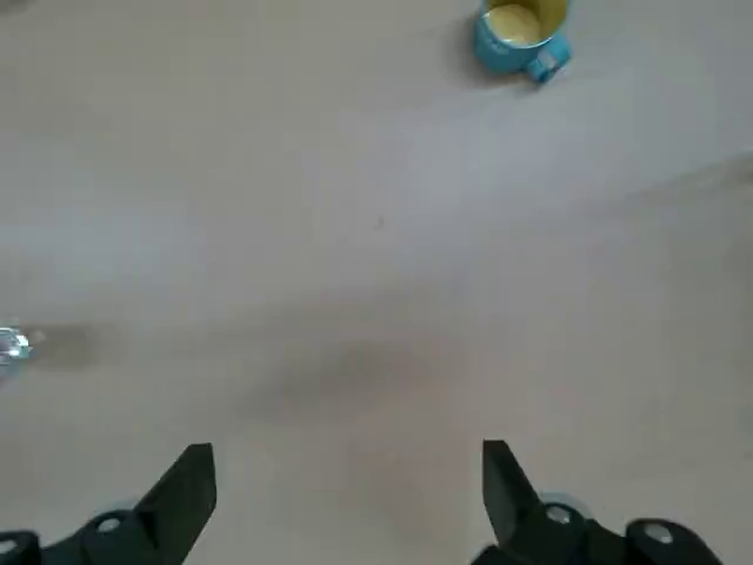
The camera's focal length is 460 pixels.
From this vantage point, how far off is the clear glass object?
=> 60.3 cm
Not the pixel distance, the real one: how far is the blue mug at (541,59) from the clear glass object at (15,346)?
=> 73.4 cm
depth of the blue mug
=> 45.7 cm
